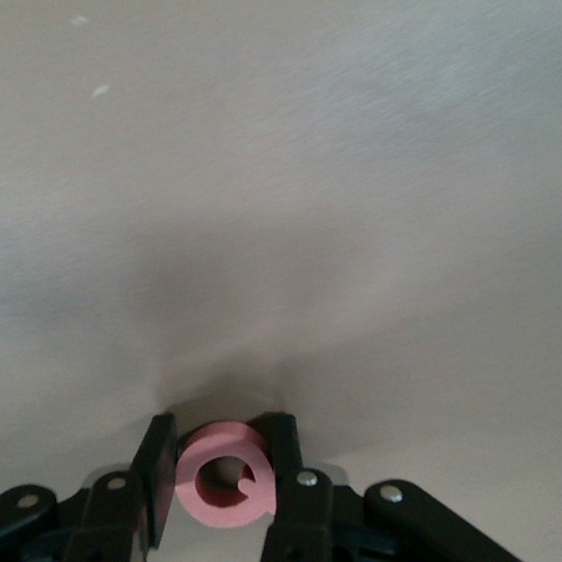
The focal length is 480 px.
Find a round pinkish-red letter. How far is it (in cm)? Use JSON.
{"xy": [192, 481], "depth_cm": 15.3}
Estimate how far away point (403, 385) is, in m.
0.158
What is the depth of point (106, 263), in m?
0.152
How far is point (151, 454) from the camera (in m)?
0.133
